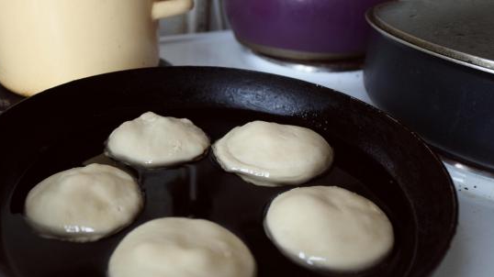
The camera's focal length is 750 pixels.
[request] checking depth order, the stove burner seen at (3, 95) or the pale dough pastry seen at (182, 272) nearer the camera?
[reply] the pale dough pastry
